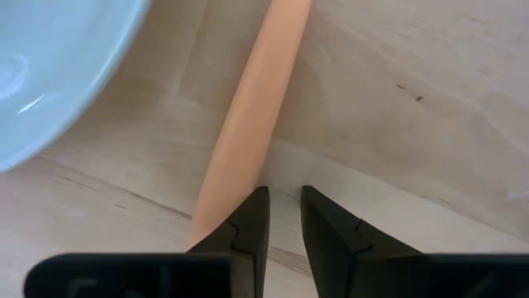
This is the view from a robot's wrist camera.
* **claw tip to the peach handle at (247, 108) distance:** 41 mm
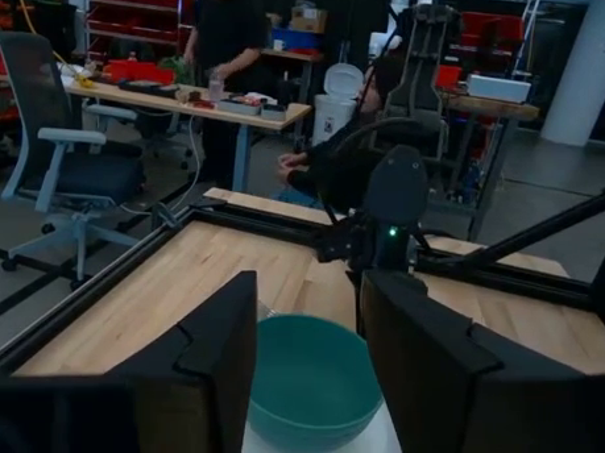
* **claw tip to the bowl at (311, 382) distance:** 383 mm
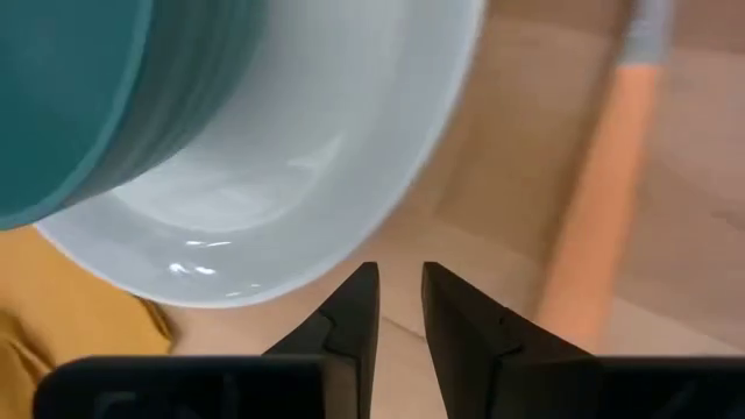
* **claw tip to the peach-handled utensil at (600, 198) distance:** 67 mm
